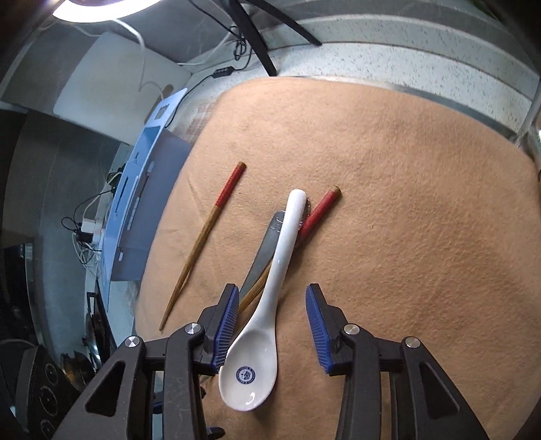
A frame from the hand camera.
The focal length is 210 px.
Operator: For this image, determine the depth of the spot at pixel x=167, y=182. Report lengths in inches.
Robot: 11
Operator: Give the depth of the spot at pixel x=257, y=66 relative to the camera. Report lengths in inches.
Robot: 11
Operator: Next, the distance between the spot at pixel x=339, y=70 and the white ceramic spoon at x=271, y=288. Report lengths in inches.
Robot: 11
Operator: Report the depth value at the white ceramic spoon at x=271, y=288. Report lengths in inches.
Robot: 5
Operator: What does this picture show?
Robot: An open gripper with blue-tipped fingers is over a brown surface holding a white spoon, red-ended wooden chopsticks and a dark grey item, with a blue container and cables off to the side.
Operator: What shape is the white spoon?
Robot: It has a long, narrow handle that widens into an oval bowl at one end.
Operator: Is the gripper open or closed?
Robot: It is open.
